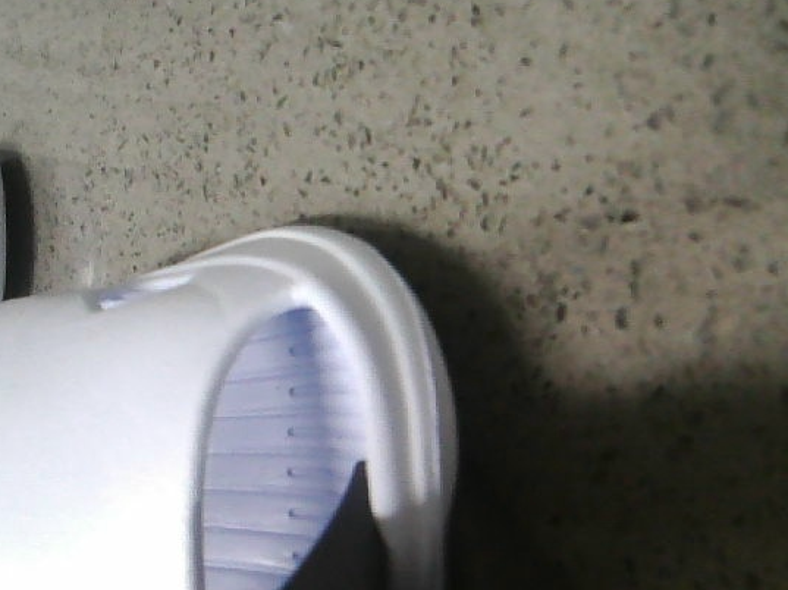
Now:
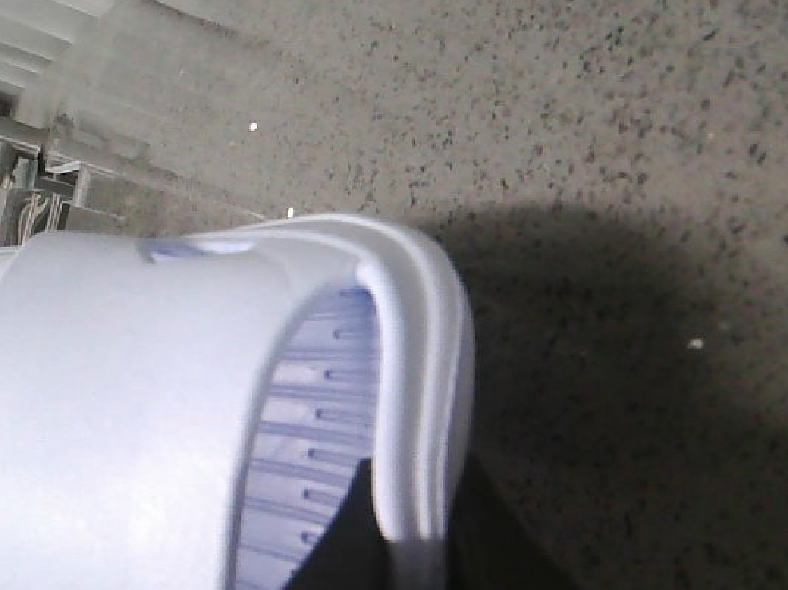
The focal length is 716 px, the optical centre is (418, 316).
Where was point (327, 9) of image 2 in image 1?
out of view
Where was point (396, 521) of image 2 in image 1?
moved
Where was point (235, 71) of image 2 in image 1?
out of view
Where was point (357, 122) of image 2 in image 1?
out of view
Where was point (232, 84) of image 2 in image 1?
out of view
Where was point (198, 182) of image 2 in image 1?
out of view
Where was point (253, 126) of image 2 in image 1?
out of view
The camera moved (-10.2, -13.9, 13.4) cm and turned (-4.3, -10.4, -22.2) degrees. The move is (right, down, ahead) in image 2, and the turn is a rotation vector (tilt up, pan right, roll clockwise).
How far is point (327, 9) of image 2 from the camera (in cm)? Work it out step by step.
In image 1: out of view, so can't triangulate
Estimated depth ≈ 32.6 cm
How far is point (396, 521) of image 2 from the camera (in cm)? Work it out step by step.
In image 1: it moved, so can't triangulate
Estimated depth ≈ 9.0 cm
